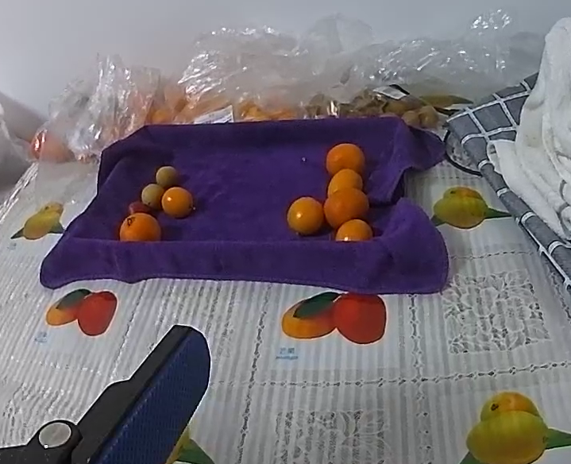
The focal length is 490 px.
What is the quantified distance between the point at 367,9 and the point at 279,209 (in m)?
0.295

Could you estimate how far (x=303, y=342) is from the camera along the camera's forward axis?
14.69 inches

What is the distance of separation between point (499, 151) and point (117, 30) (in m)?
0.569

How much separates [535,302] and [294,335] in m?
0.193

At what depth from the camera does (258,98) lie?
1.974 feet

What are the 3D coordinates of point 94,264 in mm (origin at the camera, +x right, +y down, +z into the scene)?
(-191, 34, 460)

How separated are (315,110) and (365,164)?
11.1cm

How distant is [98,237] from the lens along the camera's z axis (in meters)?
0.477

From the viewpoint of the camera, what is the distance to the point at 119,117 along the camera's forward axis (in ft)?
2.040

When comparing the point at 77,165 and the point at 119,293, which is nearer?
the point at 119,293

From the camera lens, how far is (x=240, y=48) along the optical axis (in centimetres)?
59.3

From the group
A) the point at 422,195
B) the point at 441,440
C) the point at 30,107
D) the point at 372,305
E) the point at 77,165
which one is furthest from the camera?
the point at 30,107

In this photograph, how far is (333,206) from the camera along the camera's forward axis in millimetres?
437

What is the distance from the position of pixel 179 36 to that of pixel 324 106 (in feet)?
0.826

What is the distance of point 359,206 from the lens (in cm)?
43.1

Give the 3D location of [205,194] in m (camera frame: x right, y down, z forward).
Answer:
(-0.089, -0.040, 0.535)

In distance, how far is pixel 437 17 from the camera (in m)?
0.565

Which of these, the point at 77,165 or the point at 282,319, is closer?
the point at 282,319

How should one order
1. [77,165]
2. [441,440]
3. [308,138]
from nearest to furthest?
1. [441,440]
2. [308,138]
3. [77,165]

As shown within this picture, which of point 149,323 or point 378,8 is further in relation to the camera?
point 378,8

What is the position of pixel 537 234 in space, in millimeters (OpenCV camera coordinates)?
(208, 5, 370)

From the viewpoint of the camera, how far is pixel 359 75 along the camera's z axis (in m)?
0.534

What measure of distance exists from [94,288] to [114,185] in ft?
0.416
